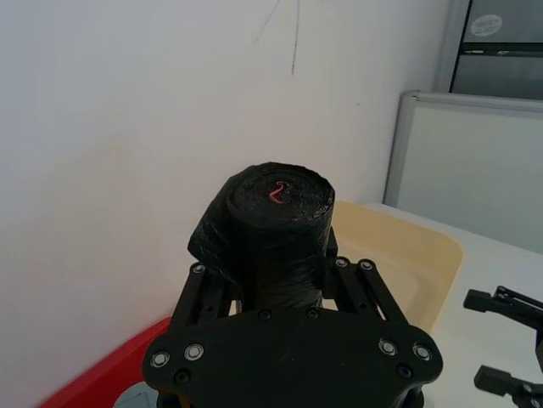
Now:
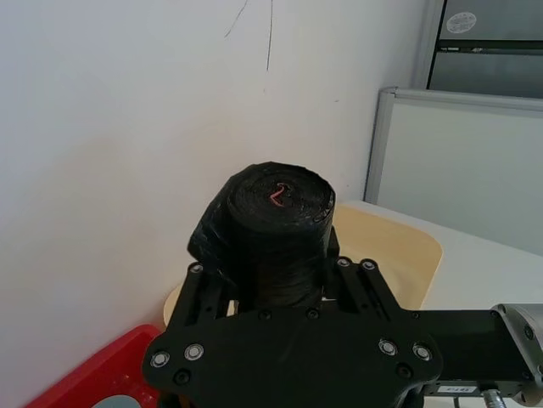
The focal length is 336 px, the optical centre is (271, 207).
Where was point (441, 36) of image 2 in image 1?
[465, 39]
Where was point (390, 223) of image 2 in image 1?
[410, 225]
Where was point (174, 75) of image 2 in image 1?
[205, 78]
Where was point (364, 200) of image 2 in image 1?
[383, 202]
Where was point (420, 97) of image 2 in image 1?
[441, 100]
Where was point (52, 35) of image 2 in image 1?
[98, 42]
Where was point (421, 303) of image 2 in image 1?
[441, 306]
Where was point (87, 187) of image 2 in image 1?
[124, 183]
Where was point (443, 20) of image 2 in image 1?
[467, 23]
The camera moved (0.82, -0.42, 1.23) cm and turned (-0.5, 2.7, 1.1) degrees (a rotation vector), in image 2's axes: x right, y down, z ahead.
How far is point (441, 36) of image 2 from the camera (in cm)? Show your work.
Match in image 1: (465, 39)
Lens distortion: small
Without the rotation = (465, 39) rotated by (0.5, -2.7, -1.1) degrees = (442, 36)
Shift in x = 442 - 441 = 1 px, too small to triangulate
Estimated depth ≈ 95.8 cm
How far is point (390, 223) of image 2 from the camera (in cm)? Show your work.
Match in image 1: (410, 225)
Lens distortion: small
Without the rotation = (410, 225) rotated by (0.5, -2.7, -1.1) degrees = (392, 219)
Shift in y = 219 - 223 = -4 px, too small to triangulate
Estimated depth ≈ 54.0 cm
